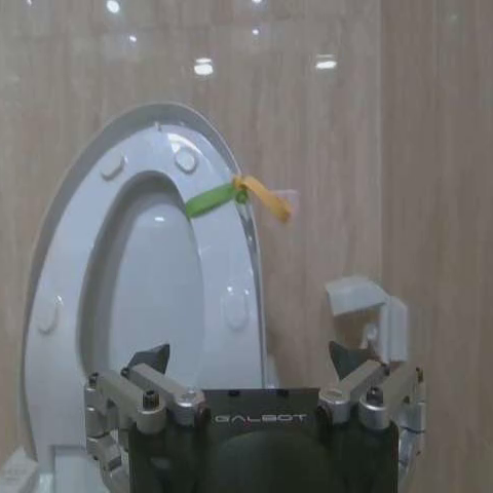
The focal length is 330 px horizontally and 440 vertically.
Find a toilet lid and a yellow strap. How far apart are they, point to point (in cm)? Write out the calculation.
Toilet lid: at (130, 271), depth ≈ 57.6 cm
Yellow strap: at (240, 184), depth ≈ 51.1 cm
Difference in the image plane ≈ 21.7 cm
Depth difference = 57.6 - 51.1 = 6.5 cm
Total distance = sqrt(difference in the image plane^2 + depth difference^2) = sqrt(21.7^2 + 6.5^2) = 22.7 cm
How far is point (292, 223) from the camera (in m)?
0.836
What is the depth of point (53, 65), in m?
0.849
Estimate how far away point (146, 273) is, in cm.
57.4
